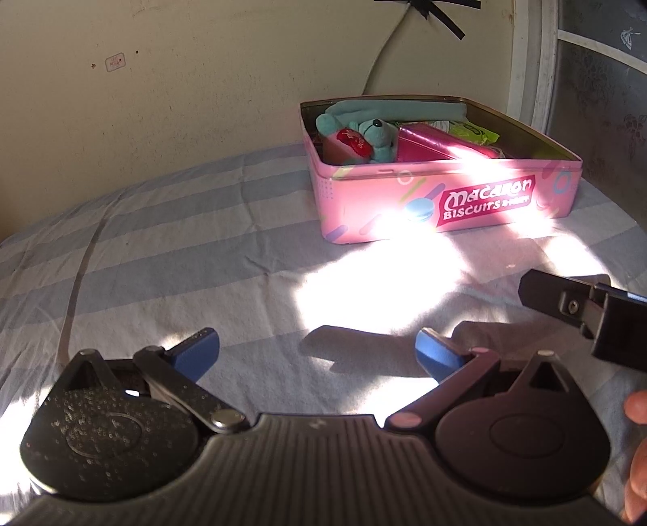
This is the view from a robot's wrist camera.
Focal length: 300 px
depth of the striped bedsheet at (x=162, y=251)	28 centimetres
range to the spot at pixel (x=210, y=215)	32 centimetres
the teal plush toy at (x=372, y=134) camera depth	30 centimetres
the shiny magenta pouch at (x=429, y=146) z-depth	25 centimetres
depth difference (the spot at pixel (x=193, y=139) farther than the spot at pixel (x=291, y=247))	17 centimetres
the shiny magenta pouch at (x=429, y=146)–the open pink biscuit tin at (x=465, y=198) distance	6 centimetres
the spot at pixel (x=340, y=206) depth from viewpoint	23 centimetres
